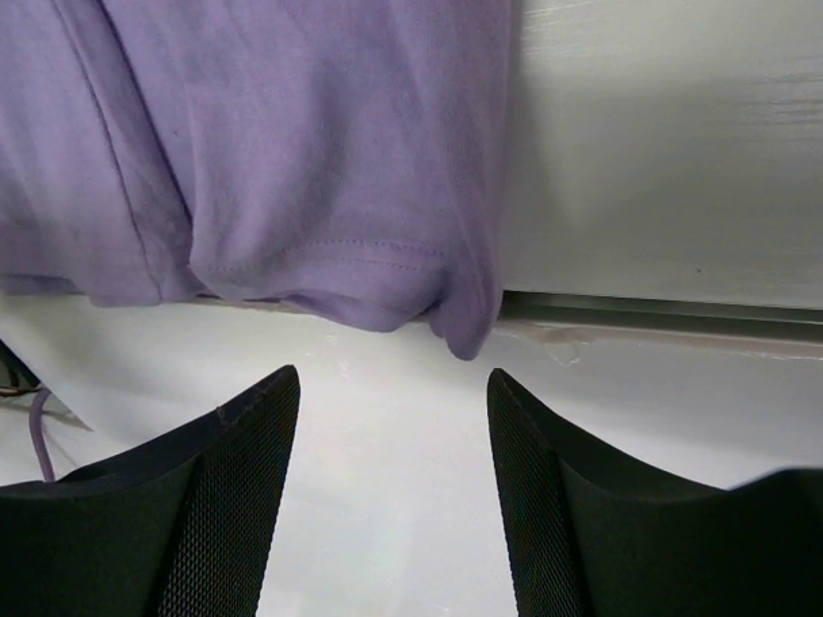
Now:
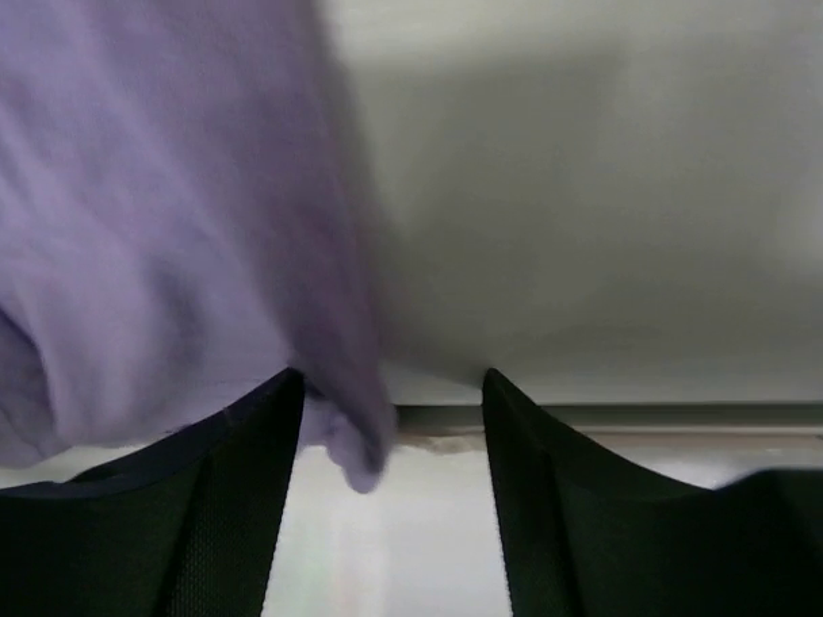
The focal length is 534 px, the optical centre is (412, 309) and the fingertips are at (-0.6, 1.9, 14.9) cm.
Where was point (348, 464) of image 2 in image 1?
[450, 335]
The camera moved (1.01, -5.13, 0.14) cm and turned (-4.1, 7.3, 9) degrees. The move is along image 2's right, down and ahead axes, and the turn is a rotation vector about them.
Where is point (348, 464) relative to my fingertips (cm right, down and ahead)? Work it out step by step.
In image 1: (450, 335)
Lens distortion: small
Corrected for the turn = (450, 335) rotated by (4.1, -7.3, -9) degrees = (383, 296)
Shift in y = 296 - 464 = -168 px
Pixels from centre = 296 - 309 = -13 px
Depth = (focal length * move down - pixels from centre * move ahead) / shift = (534 * (-5.13) - (-13) * 0.14) / (-168) = (-2739.42 - (-1.82)) / (-168) = -2737.6 / (-168) = 16.3 cm
Right of the camera = (x - centre x) * depth / focal length = (348 - 412) * 16.3 / 534 = -2.0 cm
Down from the camera = (y - centre y) * depth / focal length = (464 - 309) * 16.3 / 534 = 4.7 cm
From the fingertips = (right, down, depth) - fingertips = (-2.0, 4.7, 16.3) - (-0.6, 1.9, 14.9) = (-1.4, 2.8, 1.4) cm
Is that point where the fingertips would close? no
